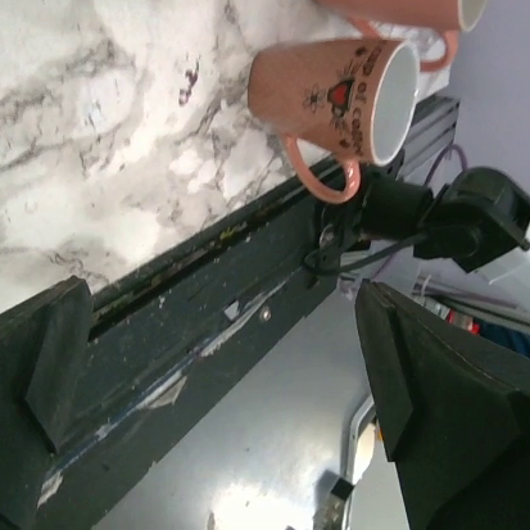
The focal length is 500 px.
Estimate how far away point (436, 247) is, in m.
0.448
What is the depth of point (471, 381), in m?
0.076
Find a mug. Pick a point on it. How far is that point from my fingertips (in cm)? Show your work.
Where the fingertips would meet: pixel (222, 292), depth ≈ 14.9 cm
Mug: pixel (336, 94), depth ≈ 26.8 cm
Forward = object depth - fingertip depth = 26.8 - 14.9 = 11.9 cm
Right of the fingertips ≈ 5.5 cm
Down from the fingertips ≈ -9.0 cm
Total distance = sqrt(forward^2 + right^2 + down^2) = sqrt(11.9^2 + 5.5^2 + (-9.0)^2) = 15.9 cm
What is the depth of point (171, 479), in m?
0.364
